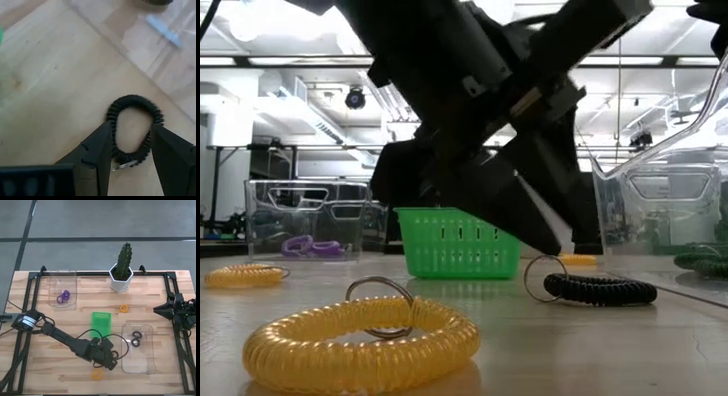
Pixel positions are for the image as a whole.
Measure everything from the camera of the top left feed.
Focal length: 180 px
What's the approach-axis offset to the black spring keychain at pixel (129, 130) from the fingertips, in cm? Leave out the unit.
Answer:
2.6
